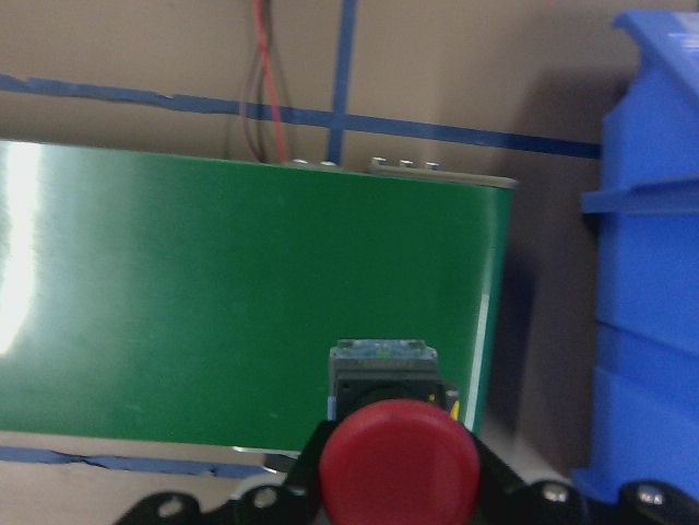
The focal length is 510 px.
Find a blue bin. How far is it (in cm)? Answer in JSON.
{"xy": [647, 374], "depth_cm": 28.7}
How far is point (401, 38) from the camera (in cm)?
32.5
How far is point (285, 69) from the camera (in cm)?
32.2
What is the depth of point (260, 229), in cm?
26.1
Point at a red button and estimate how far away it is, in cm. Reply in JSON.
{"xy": [399, 464], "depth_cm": 12.3}
